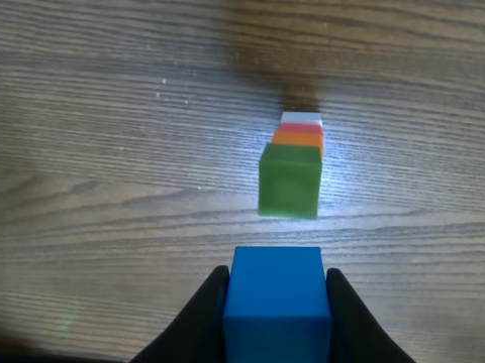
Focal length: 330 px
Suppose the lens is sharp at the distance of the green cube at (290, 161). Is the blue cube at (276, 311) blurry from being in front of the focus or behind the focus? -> in front of the focus
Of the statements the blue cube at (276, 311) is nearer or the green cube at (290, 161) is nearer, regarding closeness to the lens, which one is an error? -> the green cube is nearer
